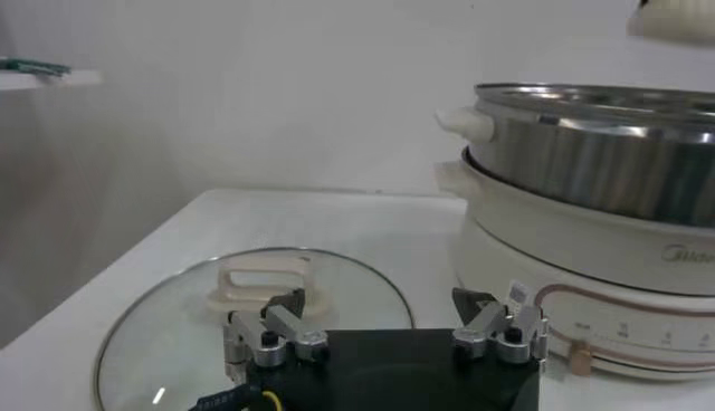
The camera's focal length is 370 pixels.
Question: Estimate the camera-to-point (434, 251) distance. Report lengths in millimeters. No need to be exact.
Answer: 502 millimeters

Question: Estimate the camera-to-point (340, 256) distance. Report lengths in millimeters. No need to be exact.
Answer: 474 millimeters

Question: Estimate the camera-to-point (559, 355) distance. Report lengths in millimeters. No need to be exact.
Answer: 329 millimeters

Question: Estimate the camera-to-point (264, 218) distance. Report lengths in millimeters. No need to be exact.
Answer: 579 millimeters

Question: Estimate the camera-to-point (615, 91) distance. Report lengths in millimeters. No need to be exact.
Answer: 448 millimeters

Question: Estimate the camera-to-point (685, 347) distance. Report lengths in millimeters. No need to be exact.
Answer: 279 millimeters

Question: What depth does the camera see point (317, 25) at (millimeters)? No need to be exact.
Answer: 596 millimeters

